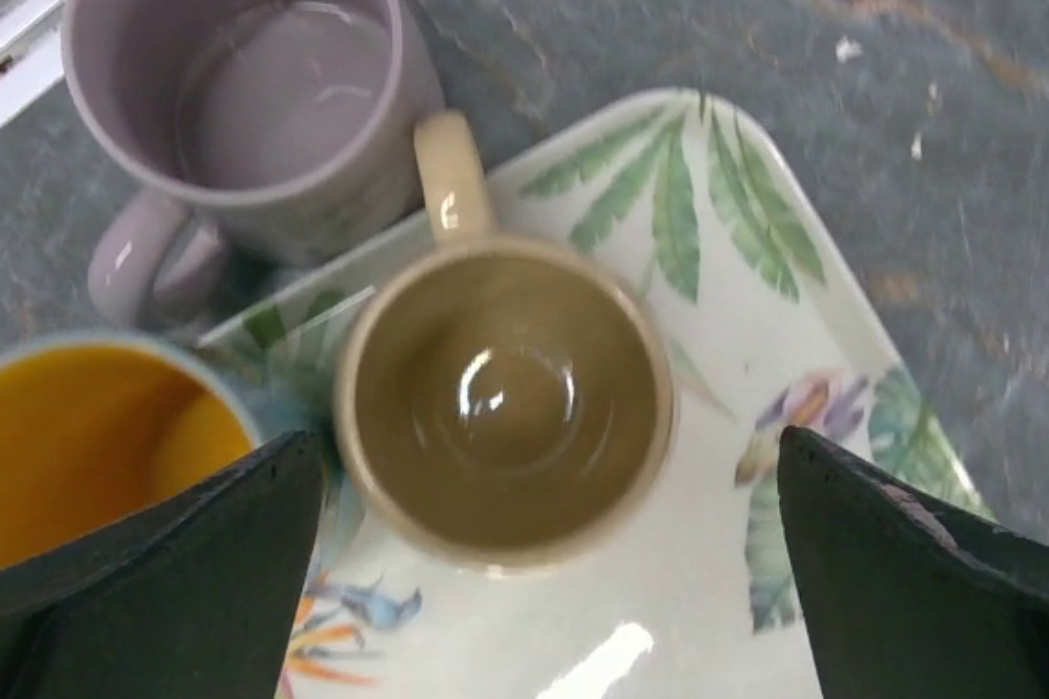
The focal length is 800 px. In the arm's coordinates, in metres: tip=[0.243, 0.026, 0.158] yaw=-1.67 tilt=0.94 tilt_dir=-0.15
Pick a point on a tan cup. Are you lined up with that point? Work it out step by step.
Tan cup: at (501, 411)
Where the gripper would land, going straight down: (518, 424)
Gap right in the picture ≈ -0.007 m
Gap up in the picture ≈ 0.005 m
Picture right, in the arm's axes = (cos(yaw), sin(yaw)) = (cos(-1.67), sin(-1.67)) = (-0.099, -0.995)
Picture up, in the arm's axes = (-sin(yaw), cos(yaw)) = (0.995, -0.099)
Move = gap right · picture right + gap up · picture up = -0.007 · (-0.099, -0.995) + 0.005 · (0.995, -0.099) = (0.006, 0.006) m
New position = tip + move = (0.243, 0.026) + (0.006, 0.006) = (0.249, 0.032) m
Distance to move = √(0.006² + 0.006²) = 0.008 m
Lined up (within 0.02 m)? 0.008 < 0.02, so yes
